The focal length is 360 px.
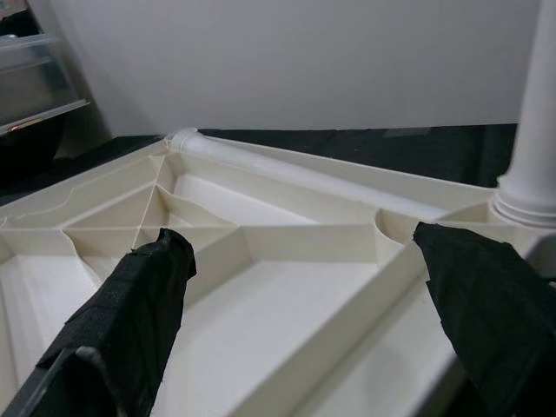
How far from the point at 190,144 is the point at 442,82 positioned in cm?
31.9

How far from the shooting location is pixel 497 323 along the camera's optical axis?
6.9 centimetres

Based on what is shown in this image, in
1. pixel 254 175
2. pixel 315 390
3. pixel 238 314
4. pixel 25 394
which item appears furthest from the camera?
pixel 254 175

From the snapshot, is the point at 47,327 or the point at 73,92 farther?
the point at 73,92

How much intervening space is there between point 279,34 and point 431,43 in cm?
20.5

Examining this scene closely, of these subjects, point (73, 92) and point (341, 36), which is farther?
point (73, 92)

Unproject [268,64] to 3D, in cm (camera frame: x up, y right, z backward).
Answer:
(21.5, -2.5, -53.0)

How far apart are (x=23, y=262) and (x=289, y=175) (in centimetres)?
27.8

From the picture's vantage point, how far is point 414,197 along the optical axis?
280 mm

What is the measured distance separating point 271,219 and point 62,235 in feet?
0.636

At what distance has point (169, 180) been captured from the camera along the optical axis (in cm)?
44.6

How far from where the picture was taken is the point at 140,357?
6.9 cm

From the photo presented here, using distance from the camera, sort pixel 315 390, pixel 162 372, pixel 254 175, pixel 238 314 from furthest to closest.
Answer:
pixel 254 175 > pixel 238 314 > pixel 315 390 > pixel 162 372

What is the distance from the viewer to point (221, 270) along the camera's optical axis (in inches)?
10.50

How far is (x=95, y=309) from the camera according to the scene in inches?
2.53

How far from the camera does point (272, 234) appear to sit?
0.264 metres

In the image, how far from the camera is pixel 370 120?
48.7 cm

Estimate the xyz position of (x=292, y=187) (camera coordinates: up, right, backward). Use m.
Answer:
(0.020, 0.007, -0.334)

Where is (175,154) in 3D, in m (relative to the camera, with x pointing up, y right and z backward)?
(0.073, -0.146, -0.471)

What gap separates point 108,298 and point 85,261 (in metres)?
0.291

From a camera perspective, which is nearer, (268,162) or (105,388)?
(105,388)

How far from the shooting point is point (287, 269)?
0.872 feet
